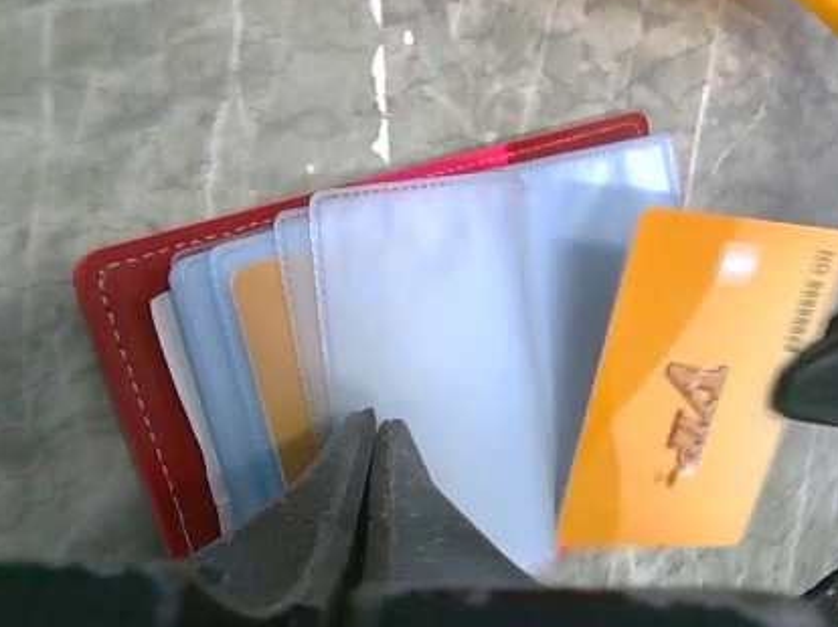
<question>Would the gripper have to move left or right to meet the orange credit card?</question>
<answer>right</answer>
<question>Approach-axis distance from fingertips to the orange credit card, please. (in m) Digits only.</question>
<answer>0.029</answer>
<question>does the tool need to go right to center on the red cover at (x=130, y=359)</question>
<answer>No.</answer>
